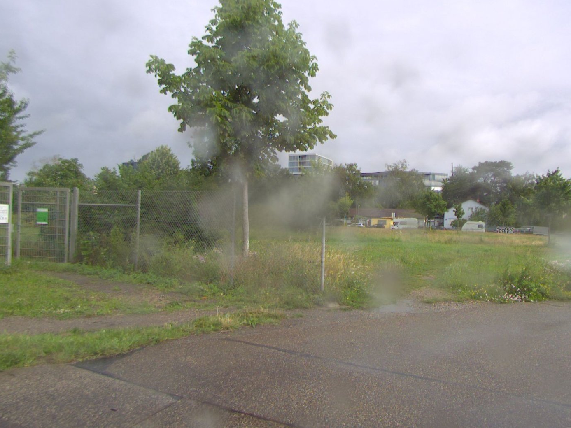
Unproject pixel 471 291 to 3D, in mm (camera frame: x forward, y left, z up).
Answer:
(8496, -3932, -1568)

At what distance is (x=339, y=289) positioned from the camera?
7.93 meters

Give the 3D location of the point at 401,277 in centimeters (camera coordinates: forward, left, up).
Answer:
(1021, -293, -155)

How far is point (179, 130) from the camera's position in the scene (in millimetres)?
9407

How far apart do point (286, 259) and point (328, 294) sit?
206cm

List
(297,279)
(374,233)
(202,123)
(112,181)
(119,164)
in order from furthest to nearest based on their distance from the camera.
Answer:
(374,233) → (119,164) → (112,181) → (202,123) → (297,279)

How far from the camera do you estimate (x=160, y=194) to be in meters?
11.4

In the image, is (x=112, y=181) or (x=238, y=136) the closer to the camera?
(x=238, y=136)

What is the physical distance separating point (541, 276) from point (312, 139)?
20.4 feet

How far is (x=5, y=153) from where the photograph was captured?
1512 centimetres

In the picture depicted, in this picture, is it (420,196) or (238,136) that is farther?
(420,196)

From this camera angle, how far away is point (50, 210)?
40.4ft

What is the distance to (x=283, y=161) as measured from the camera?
766 centimetres

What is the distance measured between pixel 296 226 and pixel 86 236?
6419 millimetres

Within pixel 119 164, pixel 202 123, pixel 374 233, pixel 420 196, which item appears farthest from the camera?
pixel 420 196

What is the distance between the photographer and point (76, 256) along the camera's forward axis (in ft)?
35.8

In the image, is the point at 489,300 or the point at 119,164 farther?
the point at 119,164

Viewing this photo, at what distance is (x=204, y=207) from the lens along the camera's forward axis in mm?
13292

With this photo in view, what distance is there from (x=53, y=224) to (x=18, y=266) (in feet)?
6.23

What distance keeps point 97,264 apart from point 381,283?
709 cm

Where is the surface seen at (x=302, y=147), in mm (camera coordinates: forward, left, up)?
(11002, -458, 1721)

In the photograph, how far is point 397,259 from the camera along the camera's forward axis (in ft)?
40.5

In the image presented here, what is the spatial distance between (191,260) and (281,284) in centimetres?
257
